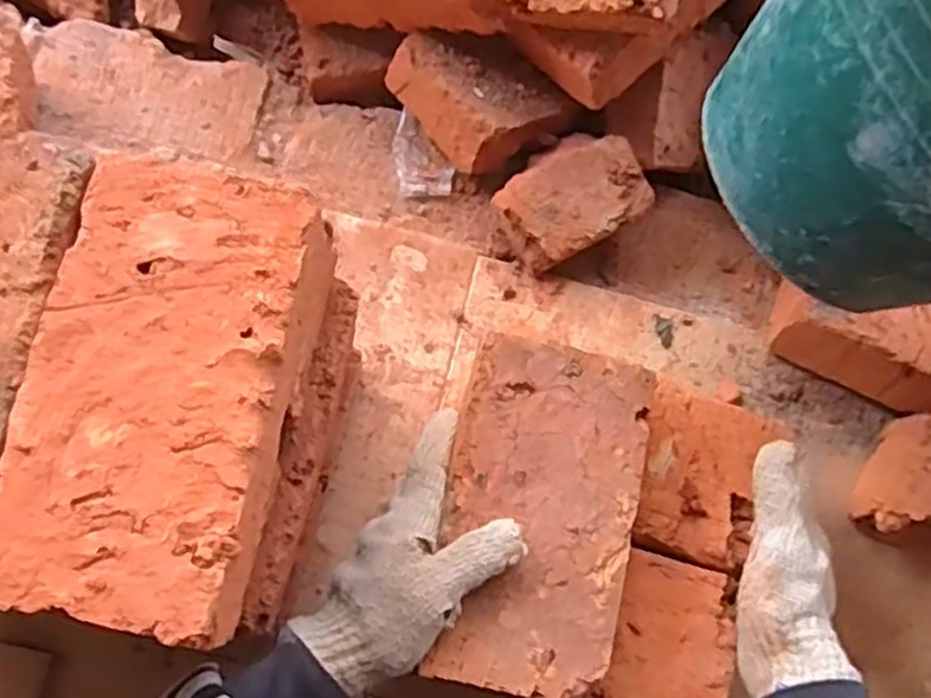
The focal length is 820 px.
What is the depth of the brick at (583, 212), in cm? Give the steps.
Endpoints: (505, 237), (638, 160)
Actual span ≈ 11.5 cm
Span in pixels = √((638 − 505)² + (237 − 160)²) = 154 px
Depth = focal length × actual span / span in pixels = 820 × 11.5 / 154 = 61.2 cm
